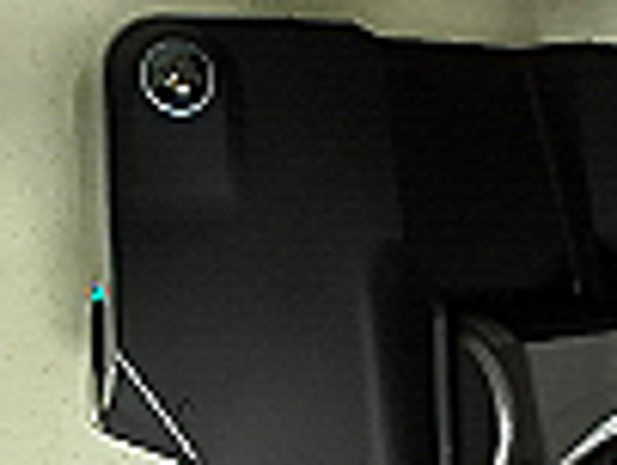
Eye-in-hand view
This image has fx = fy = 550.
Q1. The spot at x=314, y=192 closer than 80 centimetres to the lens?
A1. Yes

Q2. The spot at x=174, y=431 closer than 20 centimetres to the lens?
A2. No

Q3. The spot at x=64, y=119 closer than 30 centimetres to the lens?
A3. No

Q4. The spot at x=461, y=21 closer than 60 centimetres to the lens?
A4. No

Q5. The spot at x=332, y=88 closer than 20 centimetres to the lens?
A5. No

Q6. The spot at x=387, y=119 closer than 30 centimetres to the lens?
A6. No

